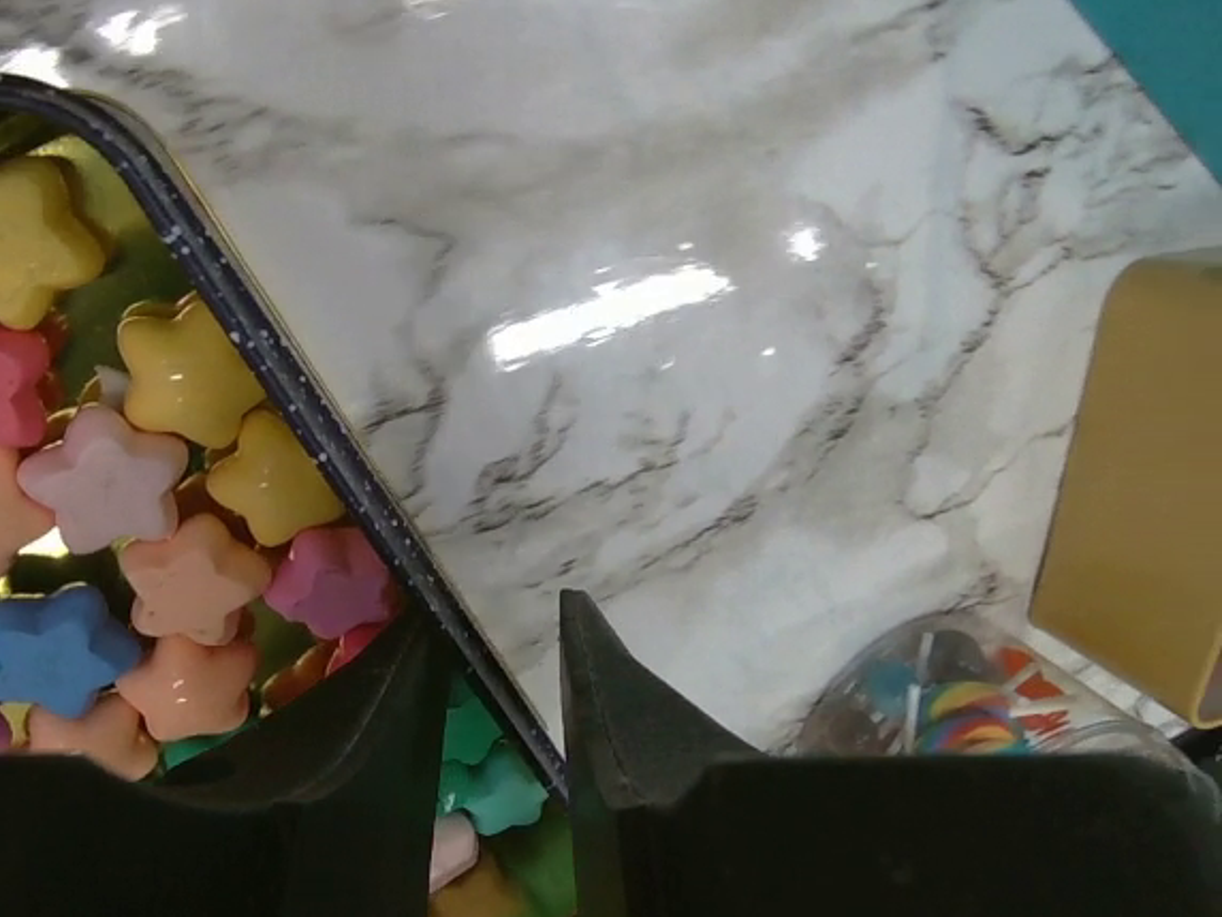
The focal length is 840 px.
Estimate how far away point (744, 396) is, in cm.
18.6
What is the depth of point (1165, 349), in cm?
20.5
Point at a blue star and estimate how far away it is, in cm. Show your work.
Location: (56, 646)
Opposite edges: (63, 588), (63, 715)
Apparent span = 715 − 588 = 127 px
Actual span ≈ 2.1 cm
Depth = focal length × actual span / apparent span = 840 × 2.1 / 127 = 13.9 cm
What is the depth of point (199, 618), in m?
0.134
